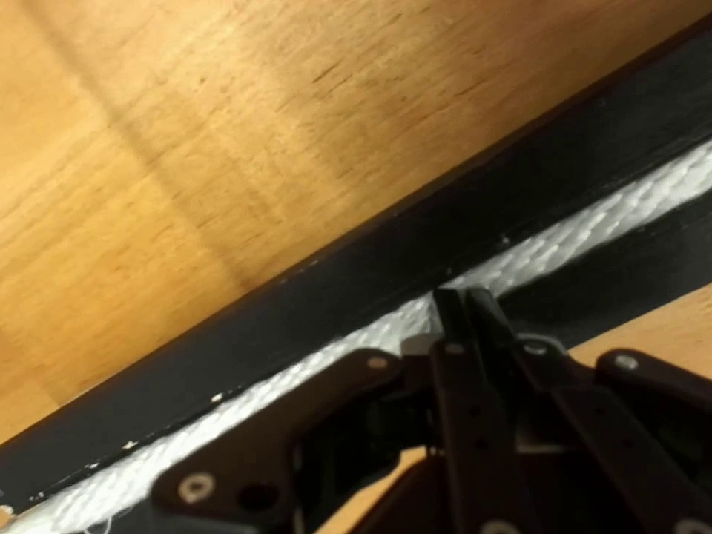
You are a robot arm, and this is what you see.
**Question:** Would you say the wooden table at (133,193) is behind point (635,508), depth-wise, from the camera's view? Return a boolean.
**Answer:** true

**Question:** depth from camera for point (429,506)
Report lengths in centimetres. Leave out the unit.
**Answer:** 8

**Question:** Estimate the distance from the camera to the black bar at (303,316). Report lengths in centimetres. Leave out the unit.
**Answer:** 18

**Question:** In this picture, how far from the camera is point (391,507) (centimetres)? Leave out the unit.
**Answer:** 8

